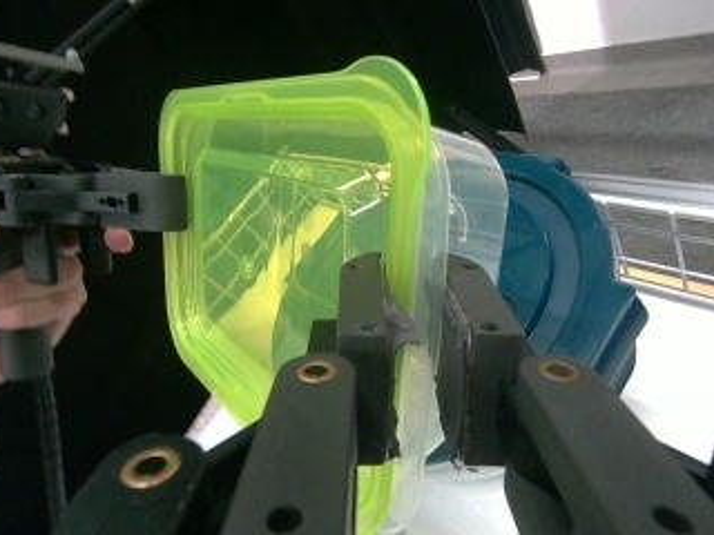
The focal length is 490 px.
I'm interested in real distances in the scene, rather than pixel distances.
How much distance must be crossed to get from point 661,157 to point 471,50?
0.603 metres

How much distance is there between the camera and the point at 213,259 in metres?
0.199

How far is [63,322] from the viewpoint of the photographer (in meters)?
0.259

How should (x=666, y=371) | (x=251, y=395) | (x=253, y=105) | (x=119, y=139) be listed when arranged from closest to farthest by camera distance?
(x=253, y=105), (x=251, y=395), (x=666, y=371), (x=119, y=139)

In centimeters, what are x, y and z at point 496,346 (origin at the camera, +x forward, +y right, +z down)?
(7.4, 2.2, 1.2)

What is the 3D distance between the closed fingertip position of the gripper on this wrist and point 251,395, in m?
0.108

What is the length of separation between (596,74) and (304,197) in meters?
1.824

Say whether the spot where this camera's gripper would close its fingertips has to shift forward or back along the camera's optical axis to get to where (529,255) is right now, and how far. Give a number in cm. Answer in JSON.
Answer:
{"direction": "forward", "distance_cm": 6.8}

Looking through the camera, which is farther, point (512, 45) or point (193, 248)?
point (512, 45)

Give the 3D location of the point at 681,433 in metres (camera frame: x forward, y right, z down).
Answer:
(0.337, 0.231, 0.118)

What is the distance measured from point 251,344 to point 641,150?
4.905 feet

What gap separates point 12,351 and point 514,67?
201.7 cm

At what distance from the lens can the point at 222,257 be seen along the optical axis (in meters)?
0.198

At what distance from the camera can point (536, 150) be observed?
62.47 inches

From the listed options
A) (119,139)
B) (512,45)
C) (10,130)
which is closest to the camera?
(10,130)

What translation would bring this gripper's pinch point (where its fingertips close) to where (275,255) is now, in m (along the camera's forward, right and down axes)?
(0.071, -0.042, -0.013)

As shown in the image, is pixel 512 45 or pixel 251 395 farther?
pixel 512 45

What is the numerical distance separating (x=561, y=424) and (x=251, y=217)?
0.147 metres

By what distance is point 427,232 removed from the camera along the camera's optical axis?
3.61 inches

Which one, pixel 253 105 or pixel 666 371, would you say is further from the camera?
pixel 666 371

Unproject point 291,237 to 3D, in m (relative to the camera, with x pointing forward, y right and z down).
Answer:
(0.176, -0.024, -0.011)

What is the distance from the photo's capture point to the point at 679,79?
1447 mm

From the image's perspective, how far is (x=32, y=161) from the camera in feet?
0.743

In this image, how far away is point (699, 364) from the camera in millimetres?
362

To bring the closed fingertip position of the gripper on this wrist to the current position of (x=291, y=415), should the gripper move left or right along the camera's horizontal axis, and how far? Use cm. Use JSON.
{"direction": "left", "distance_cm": 1.9}

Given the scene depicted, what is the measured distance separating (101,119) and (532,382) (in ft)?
3.978

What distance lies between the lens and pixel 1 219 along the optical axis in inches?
7.69
